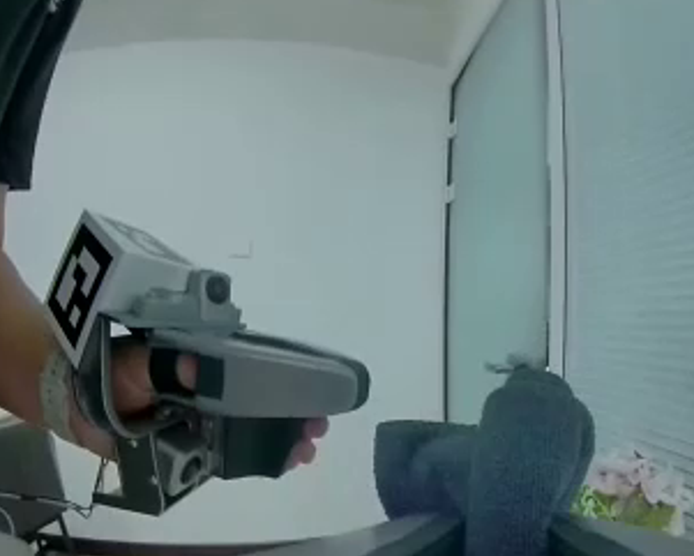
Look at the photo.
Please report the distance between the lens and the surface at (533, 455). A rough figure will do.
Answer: 8 centimeters
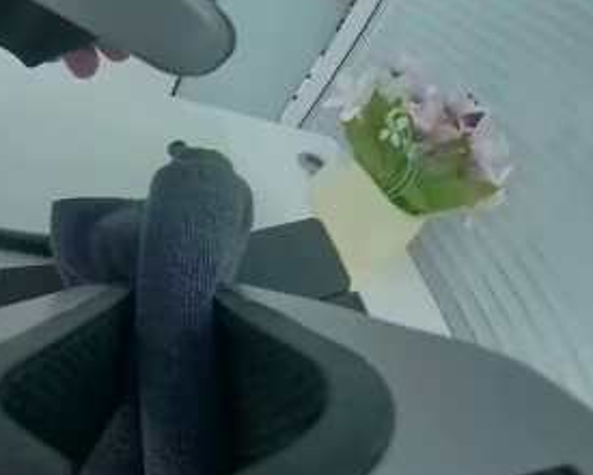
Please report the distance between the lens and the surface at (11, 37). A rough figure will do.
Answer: 8 centimeters
